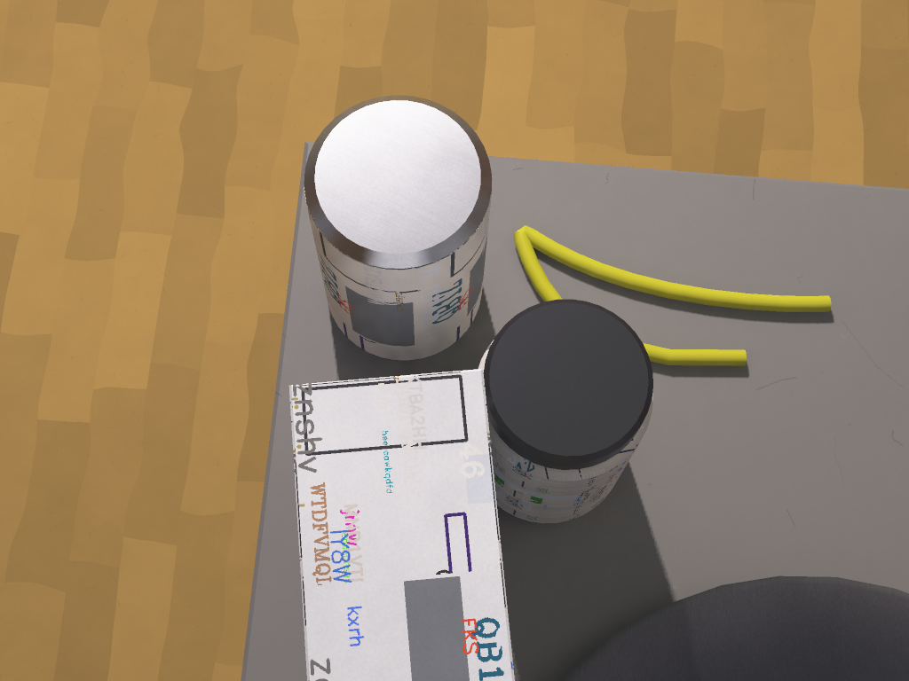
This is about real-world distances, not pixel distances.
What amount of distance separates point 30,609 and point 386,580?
103.0 cm

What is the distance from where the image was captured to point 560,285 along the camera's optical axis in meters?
0.629

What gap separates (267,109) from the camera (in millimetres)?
1526

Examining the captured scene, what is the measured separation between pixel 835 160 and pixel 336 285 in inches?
42.20

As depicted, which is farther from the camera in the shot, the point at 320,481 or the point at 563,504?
the point at 563,504

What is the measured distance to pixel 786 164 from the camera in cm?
151.6

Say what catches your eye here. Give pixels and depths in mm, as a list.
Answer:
- jar (564, 407): 499 mm

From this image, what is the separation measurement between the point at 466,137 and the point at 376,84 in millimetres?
1042

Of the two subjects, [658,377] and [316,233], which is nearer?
[316,233]

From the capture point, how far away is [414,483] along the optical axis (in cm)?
44.0

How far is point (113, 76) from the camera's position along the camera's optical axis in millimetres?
1534

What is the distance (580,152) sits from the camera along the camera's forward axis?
1.516 m

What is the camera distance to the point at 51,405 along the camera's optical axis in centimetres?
143.0

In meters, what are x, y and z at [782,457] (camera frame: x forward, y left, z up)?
(0.609, -0.136, -0.049)

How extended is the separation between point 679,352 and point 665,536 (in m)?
0.077

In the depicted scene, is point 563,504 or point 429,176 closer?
point 429,176

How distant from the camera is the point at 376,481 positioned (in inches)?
17.32

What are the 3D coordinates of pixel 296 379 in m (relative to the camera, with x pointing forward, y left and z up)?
(0.616, 0.066, -0.016)
